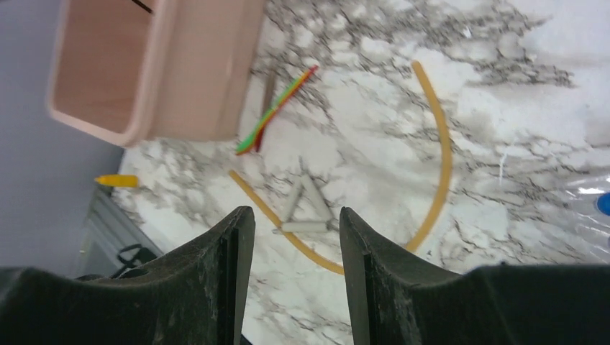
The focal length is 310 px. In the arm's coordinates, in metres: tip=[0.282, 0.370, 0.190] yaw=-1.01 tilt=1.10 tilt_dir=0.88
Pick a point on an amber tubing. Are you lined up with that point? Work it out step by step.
Amber tubing: at (316, 258)
Spot straight below the gripper: (399, 215)
Gap right in the image ~ -0.090 m
Gap up in the image ~ -0.045 m
Image right, in the arm's axes = (cos(yaw), sin(yaw)) = (cos(-1.01), sin(-1.01)) = (0.532, -0.847)
Image up, in the arm's axes = (-sin(yaw), cos(yaw)) = (0.847, 0.532)
Move = gap right * image right + gap up * image up = -0.090 * (0.532, -0.847) + (-0.045) * (0.847, 0.532) = (-0.086, 0.052) m
Target = tip + move = (0.282, 0.370) + (-0.086, 0.052) = (0.196, 0.422) m
Length of the move = sqrt((-0.086)**2 + 0.052**2) = 0.100 m
Lined up (within 0.02 m)? 0.100 >= 0.02, so no
